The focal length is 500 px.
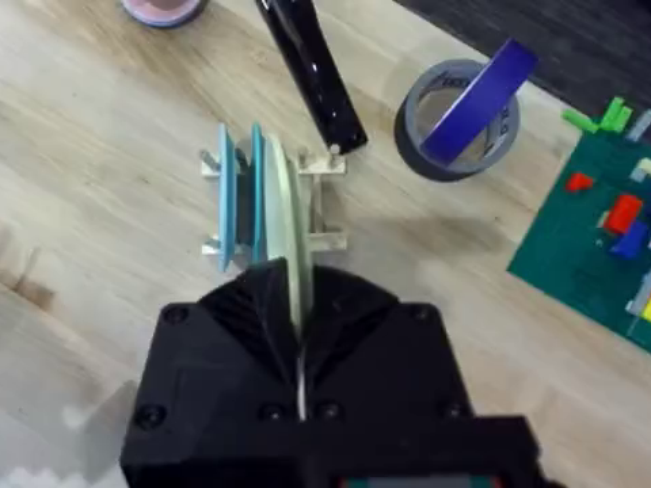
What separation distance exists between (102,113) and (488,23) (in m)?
1.21

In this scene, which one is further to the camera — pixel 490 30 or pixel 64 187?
pixel 490 30

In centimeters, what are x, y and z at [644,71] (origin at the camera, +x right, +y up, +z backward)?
(84.0, 45.8, -135.6)

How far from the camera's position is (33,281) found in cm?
42.8

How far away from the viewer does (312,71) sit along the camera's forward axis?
402 mm

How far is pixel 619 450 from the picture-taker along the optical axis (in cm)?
44.9

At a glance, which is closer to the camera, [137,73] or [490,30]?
[137,73]

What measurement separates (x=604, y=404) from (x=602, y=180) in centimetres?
19.6

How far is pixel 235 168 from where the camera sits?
1.134ft

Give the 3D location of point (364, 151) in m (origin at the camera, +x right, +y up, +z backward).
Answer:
(0.034, 0.084, -0.449)

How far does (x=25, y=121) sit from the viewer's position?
434 mm

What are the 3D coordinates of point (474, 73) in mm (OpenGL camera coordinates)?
(121, 140, -413)

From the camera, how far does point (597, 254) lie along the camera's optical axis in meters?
0.45

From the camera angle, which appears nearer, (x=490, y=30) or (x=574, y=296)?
(x=574, y=296)

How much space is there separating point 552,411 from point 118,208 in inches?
16.66

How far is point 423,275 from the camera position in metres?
0.45

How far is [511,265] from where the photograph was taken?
45.0 cm

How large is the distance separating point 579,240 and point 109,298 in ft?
1.38

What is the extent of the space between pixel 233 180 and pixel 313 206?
118mm

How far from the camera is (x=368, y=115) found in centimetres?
45.0

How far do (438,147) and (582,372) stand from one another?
0.819ft
